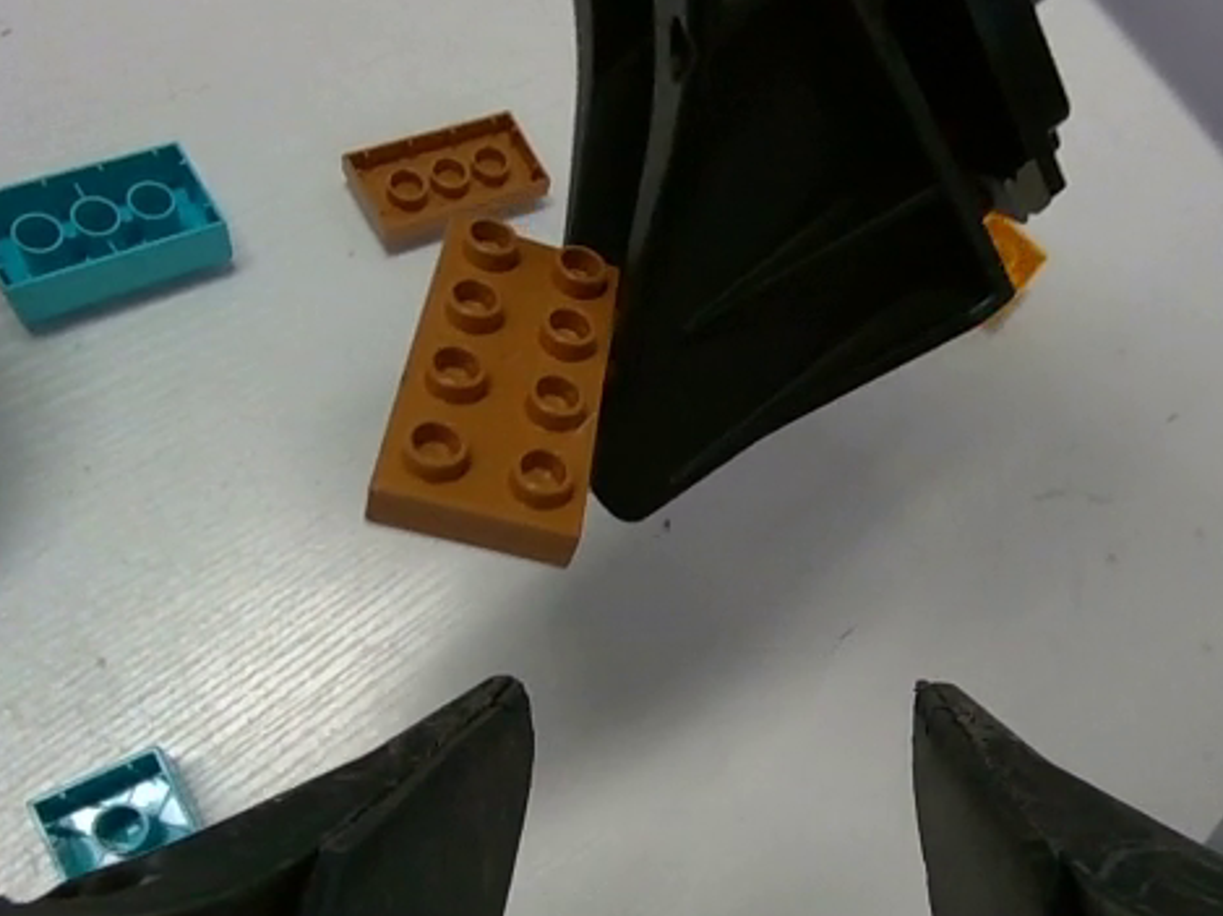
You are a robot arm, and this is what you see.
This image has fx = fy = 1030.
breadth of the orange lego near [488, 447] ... 1.2 in
